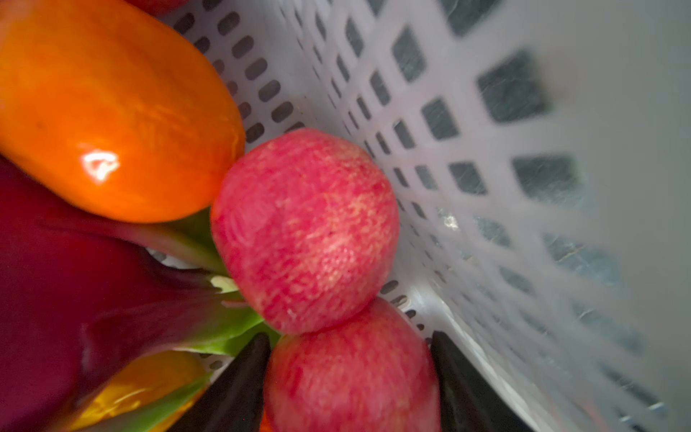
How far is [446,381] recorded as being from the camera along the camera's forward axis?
0.078 m

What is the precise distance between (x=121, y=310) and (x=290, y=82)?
96mm

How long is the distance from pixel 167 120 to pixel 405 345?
0.089 meters

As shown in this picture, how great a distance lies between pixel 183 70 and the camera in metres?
0.073

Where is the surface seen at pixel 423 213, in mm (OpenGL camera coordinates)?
(22, -1, -70)

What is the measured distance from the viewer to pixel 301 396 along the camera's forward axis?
0.065 m

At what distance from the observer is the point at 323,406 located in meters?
0.062

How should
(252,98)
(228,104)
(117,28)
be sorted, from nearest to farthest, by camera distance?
1. (117,28)
2. (228,104)
3. (252,98)

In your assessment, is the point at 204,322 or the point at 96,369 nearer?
the point at 96,369

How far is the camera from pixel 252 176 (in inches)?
2.40

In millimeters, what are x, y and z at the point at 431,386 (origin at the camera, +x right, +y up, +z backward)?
(25, -51, -74)

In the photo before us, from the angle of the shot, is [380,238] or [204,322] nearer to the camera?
[380,238]

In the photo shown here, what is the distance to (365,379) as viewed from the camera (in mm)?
64

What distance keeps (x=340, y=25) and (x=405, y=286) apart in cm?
10.8

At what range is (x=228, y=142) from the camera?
7.9cm

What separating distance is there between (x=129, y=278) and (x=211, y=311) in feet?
0.097

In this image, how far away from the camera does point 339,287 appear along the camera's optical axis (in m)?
0.061

